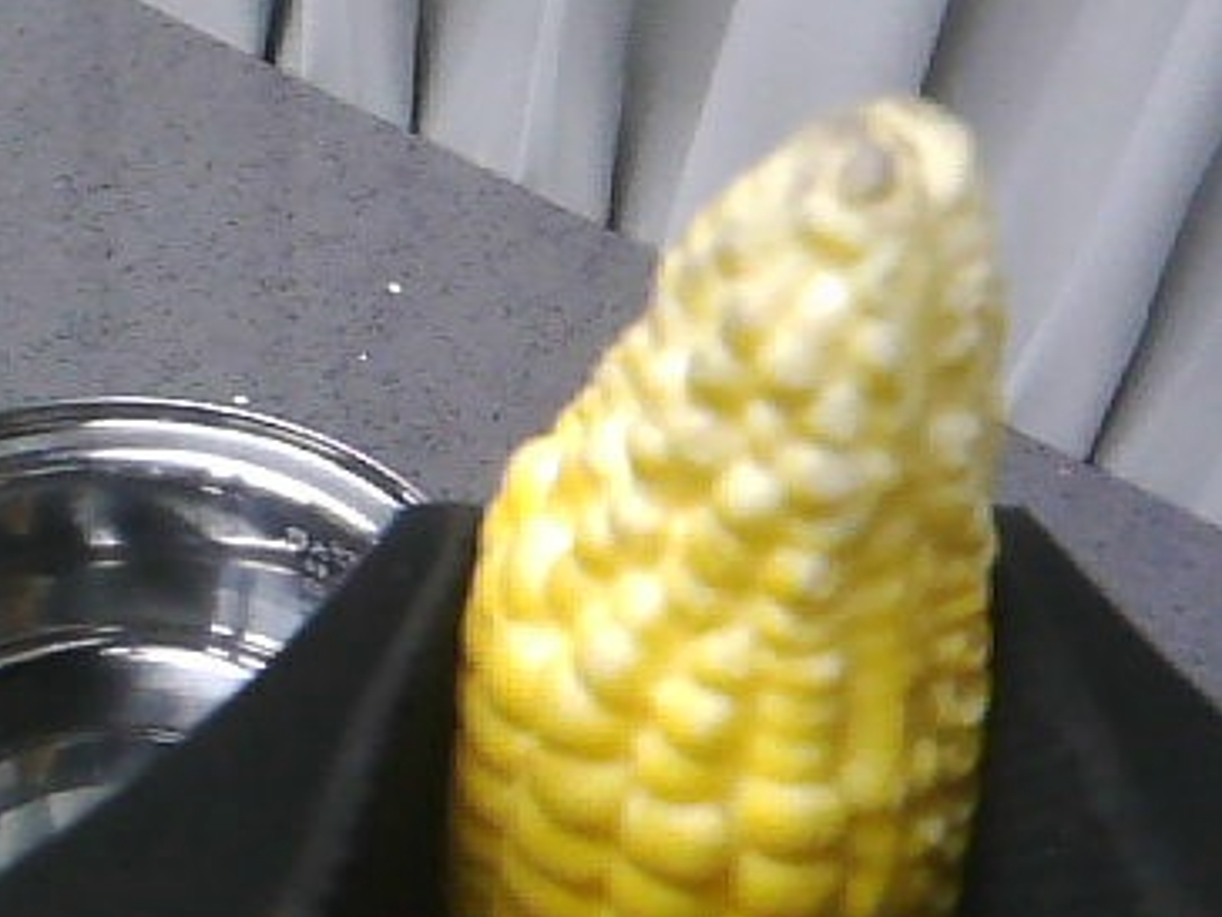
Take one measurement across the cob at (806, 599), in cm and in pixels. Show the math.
Actual span ≈ 3.1 cm
Opposite edges: (477, 567), (985, 617)
Span in pixels = √((985 − 477)² + (617 − 567)²) = 510 px
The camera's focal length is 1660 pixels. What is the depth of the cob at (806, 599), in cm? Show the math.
Distance from the camera = focal length × actual span / span in pixels = 1660 × 3.1 / 510 = 10.1 cm
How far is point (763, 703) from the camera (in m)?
0.093
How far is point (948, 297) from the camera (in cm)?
9.6
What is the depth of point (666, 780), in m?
0.093
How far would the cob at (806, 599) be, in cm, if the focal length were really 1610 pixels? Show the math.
Distance from the camera = focal length × actual span / span in pixels = 1610 × 3.1 / 510 = 9.8 cm
